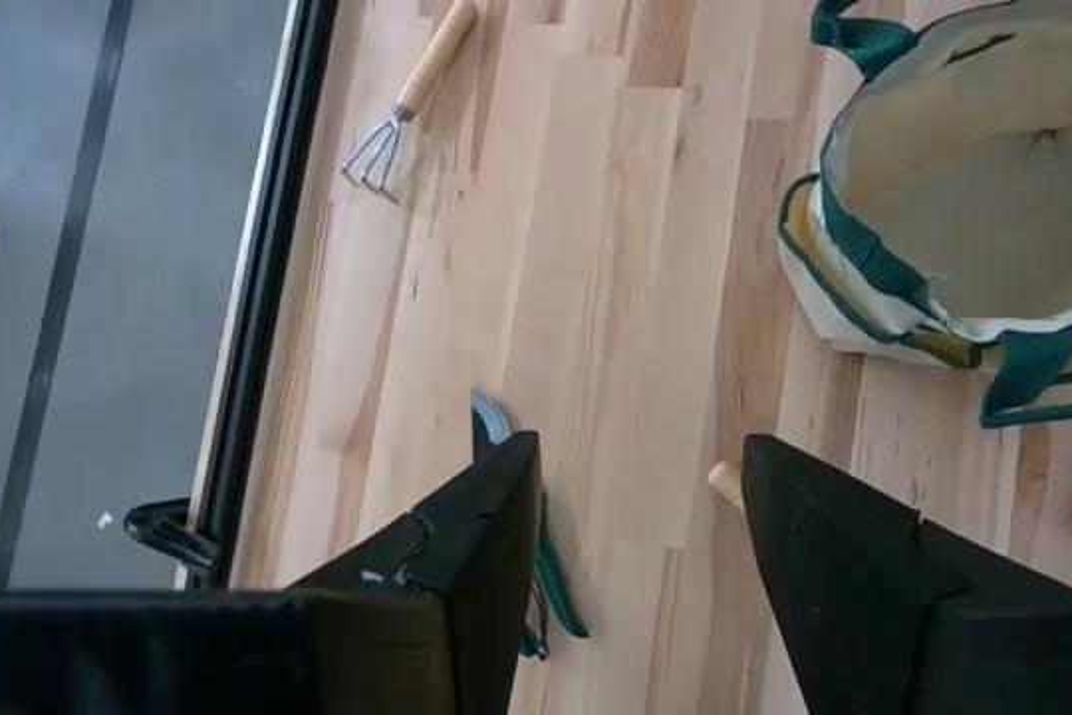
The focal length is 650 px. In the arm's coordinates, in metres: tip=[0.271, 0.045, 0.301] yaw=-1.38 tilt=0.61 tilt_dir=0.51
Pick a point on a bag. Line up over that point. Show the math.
Bag: pixel (999, 227)
Going straight down, the gripper lands at: (709, 499)
Offset right in the image ≈ 0.177 m
Offset up in the image ≈ 0.155 m
Image right, in the arm's axes = (cos(yaw), sin(yaw)) = (cos(-1.38), sin(-1.38)) = (0.190, -0.982)
Image up, in the arm's axes = (-sin(yaw), cos(yaw)) = (0.982, 0.190)
Move = offset right · image right + offset up · image up = 0.177 · (0.190, -0.982) + 0.155 · (0.982, 0.190) = (0.186, -0.144) m
Goal = tip + move = (0.271, 0.045) + (0.186, -0.144) = (0.457, -0.099) m
Length of the move = √(0.186² + (-0.144)²) = 0.235 m
Lined up already (within 0.02 m)? 0.235 ≥ 0.02, so no
